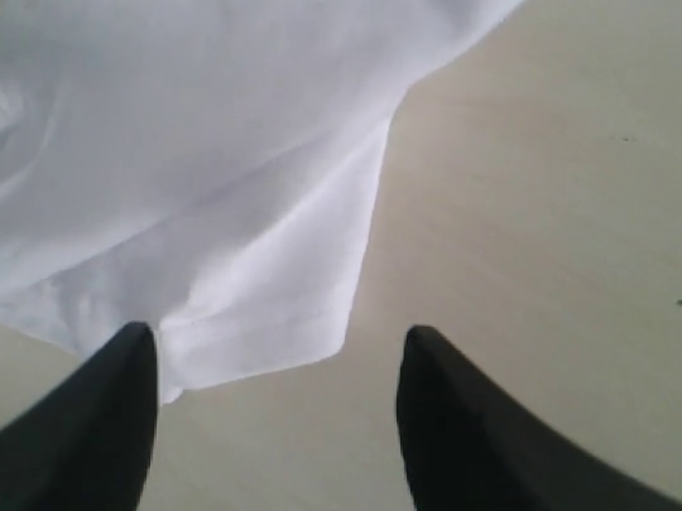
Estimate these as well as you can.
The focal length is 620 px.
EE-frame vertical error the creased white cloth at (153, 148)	0.020m up
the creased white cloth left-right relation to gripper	Left
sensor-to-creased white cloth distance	0.195m
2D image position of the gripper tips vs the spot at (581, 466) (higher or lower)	Higher
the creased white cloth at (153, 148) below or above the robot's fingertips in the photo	Above
